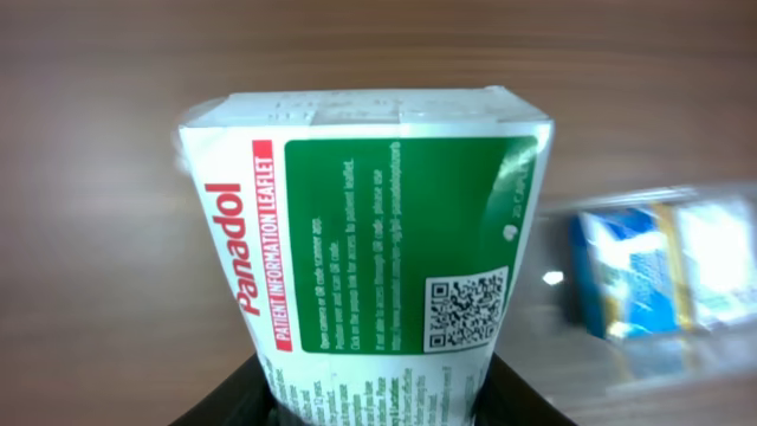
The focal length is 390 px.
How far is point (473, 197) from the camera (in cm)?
5.3
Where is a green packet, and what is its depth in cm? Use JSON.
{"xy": [369, 185], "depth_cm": 5.2}
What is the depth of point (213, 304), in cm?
31.4
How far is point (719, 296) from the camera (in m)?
0.324
